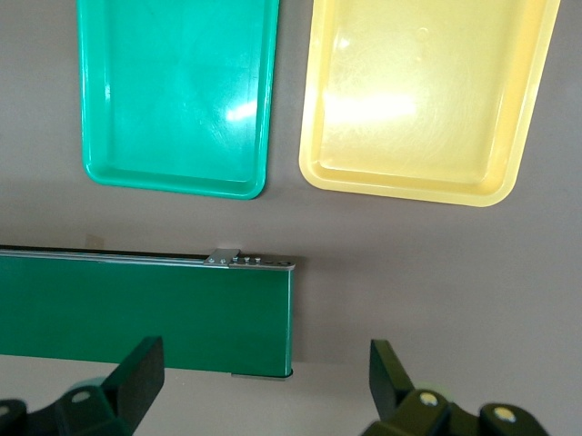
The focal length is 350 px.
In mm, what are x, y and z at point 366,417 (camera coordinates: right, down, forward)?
(114, 308, 544)

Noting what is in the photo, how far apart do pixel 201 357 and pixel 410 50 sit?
1.560 feet

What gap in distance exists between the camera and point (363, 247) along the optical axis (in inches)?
19.16

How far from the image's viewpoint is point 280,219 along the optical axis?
1.608ft

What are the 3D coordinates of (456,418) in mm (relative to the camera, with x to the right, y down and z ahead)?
(47, 58, 101)

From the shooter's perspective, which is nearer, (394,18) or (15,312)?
(394,18)

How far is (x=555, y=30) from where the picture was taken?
0.408 meters

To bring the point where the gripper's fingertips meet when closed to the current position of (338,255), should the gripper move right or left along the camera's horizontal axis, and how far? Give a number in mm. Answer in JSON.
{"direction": "right", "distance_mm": 74}

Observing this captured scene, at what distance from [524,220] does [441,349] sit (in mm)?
213

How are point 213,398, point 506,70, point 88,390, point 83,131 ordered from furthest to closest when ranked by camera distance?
point 213,398, point 83,131, point 506,70, point 88,390

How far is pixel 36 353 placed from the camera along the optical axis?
492 millimetres

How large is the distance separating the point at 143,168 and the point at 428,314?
17.86 inches

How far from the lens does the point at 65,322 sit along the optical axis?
1.568ft

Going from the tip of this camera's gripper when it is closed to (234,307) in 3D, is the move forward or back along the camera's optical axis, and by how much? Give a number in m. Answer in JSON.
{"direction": "forward", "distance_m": 0.286}

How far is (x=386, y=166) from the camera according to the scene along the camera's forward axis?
1.512ft

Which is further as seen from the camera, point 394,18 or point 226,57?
point 226,57

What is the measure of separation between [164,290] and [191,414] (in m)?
0.262

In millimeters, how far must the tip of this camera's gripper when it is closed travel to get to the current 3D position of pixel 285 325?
298

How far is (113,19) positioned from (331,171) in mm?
348

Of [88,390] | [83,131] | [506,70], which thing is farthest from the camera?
[83,131]

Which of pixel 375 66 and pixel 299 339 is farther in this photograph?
pixel 299 339

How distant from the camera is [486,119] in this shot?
0.435 meters

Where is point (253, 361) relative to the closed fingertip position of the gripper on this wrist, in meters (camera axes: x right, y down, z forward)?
(-0.042, 0.129, 0.301)

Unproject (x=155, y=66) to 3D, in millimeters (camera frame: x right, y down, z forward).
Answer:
(-182, -203, 463)

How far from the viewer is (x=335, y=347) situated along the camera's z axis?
0.523 meters

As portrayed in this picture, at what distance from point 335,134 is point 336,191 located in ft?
0.243

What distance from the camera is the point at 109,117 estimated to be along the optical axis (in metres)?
0.483
